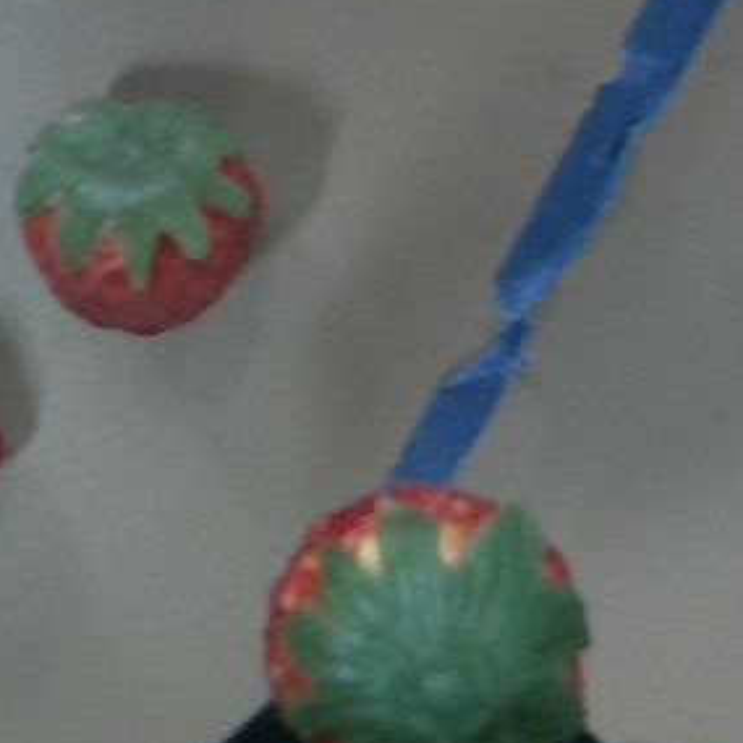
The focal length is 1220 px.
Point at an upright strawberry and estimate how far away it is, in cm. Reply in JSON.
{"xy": [134, 213], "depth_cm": 14.9}
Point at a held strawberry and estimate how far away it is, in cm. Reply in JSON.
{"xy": [427, 655], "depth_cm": 11.4}
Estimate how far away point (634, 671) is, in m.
0.200
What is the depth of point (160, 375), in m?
0.186
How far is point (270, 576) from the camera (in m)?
0.197
